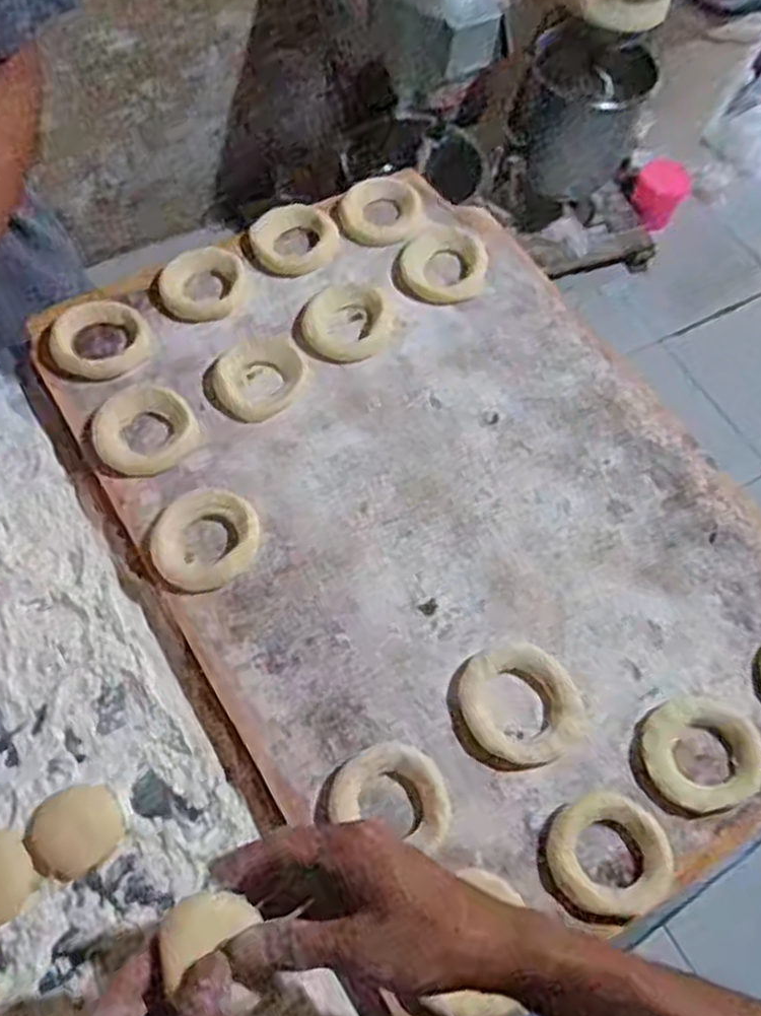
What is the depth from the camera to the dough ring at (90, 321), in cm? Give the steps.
Opposite edges: (44, 341), (152, 341)
Actual size parallel to the image plane ≈ 8.5 cm
Apparent size = 152 - 44 = 108 px
Focal length ≈ 810 px
Distance from the camera = focal length · actual size / apparent size = 810 · 8.5 / 108 = 63.8 cm
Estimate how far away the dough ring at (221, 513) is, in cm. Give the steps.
Opposite edges: (146, 540), (263, 540)
Actual size parallel to the image plane ≈ 8.4 cm
Apparent size = 263 - 146 = 117 px
Distance from the camera = focal length · actual size / apparent size = 810 · 8.4 / 117 = 58.2 cm
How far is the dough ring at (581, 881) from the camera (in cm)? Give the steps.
Opposite edges: (539, 857), (674, 857)
Actual size parallel to the image plane ≈ 8.2 cm
Apparent size = 674 - 539 = 135 px
Distance from the camera = focal length · actual size / apparent size = 810 · 8.2 / 135 = 49.2 cm
